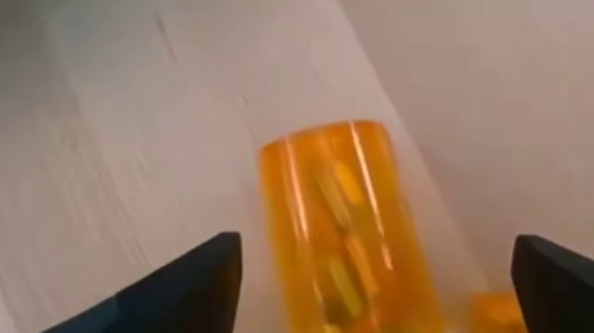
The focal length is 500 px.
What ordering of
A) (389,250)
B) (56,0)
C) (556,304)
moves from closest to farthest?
(556,304) → (389,250) → (56,0)

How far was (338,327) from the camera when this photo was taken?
0.386 ft

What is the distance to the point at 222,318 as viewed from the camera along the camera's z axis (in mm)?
96

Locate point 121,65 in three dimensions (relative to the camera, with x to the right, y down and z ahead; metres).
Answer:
(-0.060, -0.035, 0.177)

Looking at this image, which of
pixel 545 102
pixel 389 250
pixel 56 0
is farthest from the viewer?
pixel 56 0

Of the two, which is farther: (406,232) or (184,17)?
(184,17)

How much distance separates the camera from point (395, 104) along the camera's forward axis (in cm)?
16.6

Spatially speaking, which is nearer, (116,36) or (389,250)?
(389,250)

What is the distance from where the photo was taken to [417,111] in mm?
165

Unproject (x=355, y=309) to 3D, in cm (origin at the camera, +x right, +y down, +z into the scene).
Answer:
(1.4, 3.4, 11.7)

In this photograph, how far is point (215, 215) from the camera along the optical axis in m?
0.166

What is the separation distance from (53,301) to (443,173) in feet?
0.437

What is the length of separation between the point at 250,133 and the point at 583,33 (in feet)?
0.391

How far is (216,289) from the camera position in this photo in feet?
0.301

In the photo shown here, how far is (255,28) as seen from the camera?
17.5cm

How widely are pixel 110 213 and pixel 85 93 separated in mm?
43

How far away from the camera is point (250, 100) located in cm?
17.1

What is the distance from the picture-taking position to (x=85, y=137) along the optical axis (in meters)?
0.174

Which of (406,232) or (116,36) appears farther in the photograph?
(116,36)

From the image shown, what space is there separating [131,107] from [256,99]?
0.140ft

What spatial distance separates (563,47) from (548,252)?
0.103 m

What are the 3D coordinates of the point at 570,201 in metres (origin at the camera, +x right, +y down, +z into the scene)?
(0.089, 0.011, 0.156)

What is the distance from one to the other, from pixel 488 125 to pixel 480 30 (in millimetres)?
34
